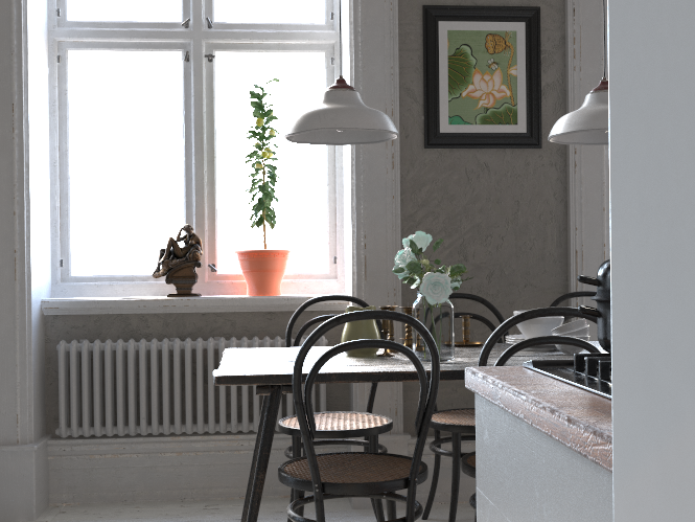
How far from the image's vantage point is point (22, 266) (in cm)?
384

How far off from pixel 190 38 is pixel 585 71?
1796mm

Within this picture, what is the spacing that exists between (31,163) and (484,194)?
6.35 ft

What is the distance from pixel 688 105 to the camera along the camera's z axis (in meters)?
0.64

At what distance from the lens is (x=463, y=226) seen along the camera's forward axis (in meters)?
4.03

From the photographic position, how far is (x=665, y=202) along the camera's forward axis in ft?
2.23

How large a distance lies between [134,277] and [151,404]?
1.96 feet

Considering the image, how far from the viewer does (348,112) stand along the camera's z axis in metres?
2.89

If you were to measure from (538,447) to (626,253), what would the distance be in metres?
0.49

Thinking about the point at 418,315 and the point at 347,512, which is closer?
the point at 418,315

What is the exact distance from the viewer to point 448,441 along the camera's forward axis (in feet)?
12.2

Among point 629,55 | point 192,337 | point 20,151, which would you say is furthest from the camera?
point 192,337

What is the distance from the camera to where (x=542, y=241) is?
4065mm

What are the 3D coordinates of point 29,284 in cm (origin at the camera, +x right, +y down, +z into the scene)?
(-133, 10, 386)

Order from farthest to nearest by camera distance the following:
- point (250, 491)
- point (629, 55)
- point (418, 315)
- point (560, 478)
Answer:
point (250, 491) → point (418, 315) → point (560, 478) → point (629, 55)

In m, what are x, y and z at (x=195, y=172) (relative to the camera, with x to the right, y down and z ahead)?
(-0.70, -0.41, 4.29)

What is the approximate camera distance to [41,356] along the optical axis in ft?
13.2

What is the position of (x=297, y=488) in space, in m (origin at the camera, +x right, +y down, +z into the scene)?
(-0.14, 0.62, 2.54)

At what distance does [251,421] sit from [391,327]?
47.3 inches

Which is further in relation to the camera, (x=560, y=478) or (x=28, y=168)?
(x=28, y=168)

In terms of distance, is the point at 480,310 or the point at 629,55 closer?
the point at 629,55

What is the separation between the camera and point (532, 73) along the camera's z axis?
4047 millimetres

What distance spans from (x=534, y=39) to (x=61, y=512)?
2884mm
